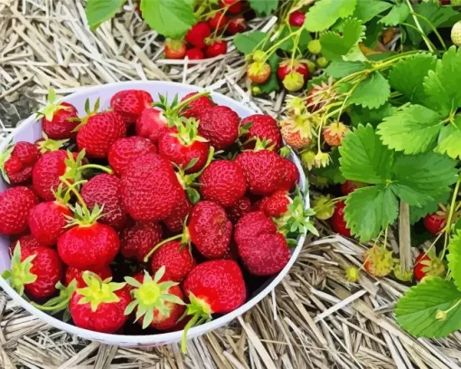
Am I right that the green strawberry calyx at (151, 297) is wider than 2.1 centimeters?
Yes

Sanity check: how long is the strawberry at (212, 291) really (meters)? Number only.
0.058

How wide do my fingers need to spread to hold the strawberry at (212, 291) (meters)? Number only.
0.034

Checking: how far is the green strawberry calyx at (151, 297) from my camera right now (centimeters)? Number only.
57.4

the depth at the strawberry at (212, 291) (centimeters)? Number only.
59.2

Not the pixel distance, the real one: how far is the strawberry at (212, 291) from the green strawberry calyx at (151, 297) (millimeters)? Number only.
39

